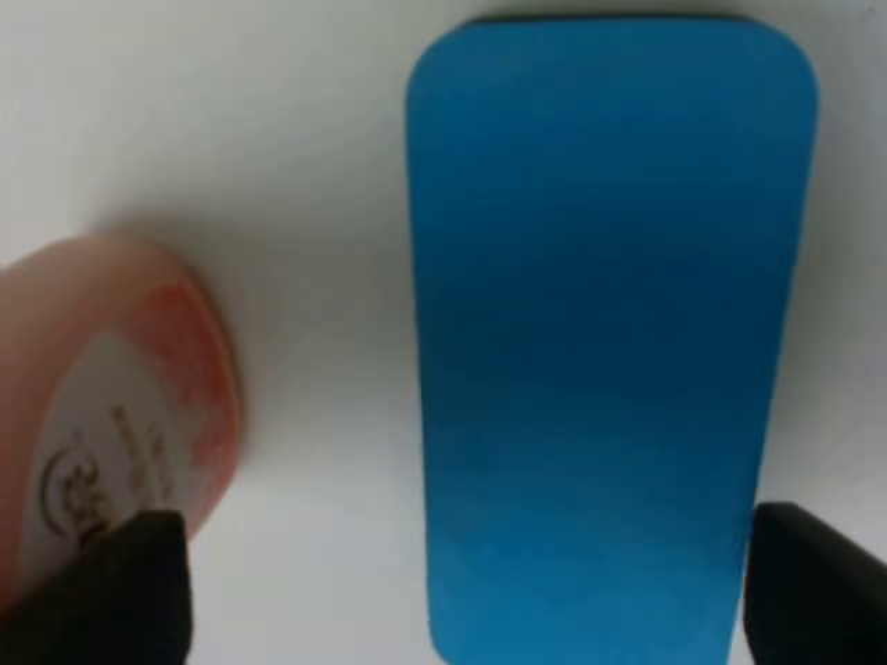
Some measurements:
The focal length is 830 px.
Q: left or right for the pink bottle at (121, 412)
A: left
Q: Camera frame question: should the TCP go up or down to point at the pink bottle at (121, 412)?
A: up
